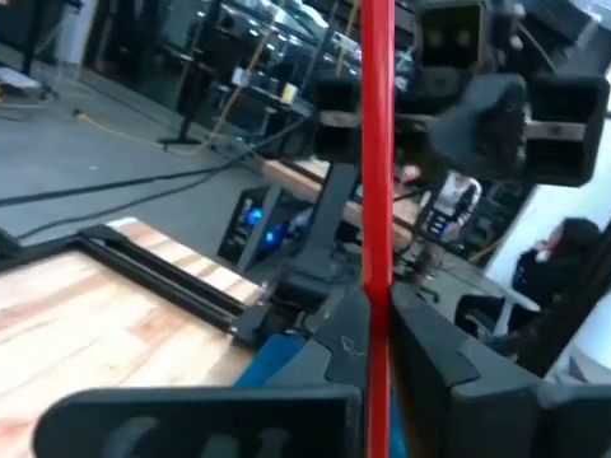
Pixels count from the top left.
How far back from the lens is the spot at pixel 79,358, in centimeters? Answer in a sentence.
The depth of the spot at pixel 79,358 is 52.0 cm.
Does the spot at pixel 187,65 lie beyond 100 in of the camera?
yes
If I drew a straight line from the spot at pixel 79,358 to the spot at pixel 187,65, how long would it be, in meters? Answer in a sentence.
Taking depth into account, the spot at pixel 79,358 and the spot at pixel 187,65 are 5.185 m apart.
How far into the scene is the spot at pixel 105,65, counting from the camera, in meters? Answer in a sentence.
Along the camera's viewing axis, the spot at pixel 105,65 is 5.425 m out.
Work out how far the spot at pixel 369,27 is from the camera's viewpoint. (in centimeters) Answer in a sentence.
The camera is separated from the spot at pixel 369,27 by 8.9 cm.
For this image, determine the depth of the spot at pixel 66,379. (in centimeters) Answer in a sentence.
Looking through the camera, the spot at pixel 66,379 is about 48.6 cm away.
